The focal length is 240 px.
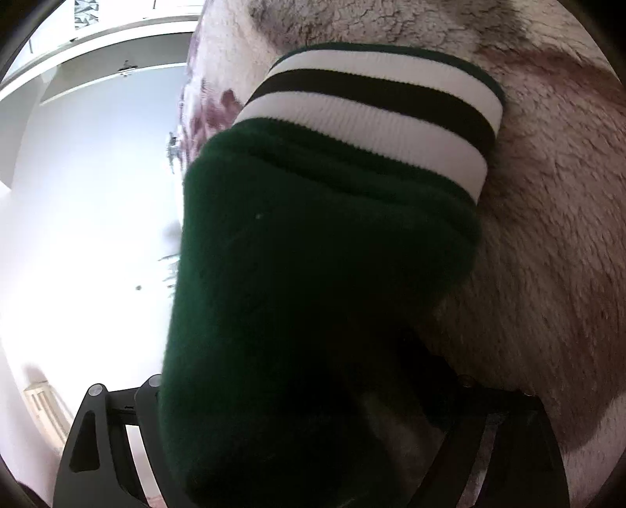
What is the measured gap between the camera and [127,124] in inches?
52.54

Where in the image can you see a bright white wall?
(78,234)

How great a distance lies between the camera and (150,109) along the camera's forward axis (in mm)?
1427

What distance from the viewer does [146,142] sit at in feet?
4.73

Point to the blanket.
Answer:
[547,195]
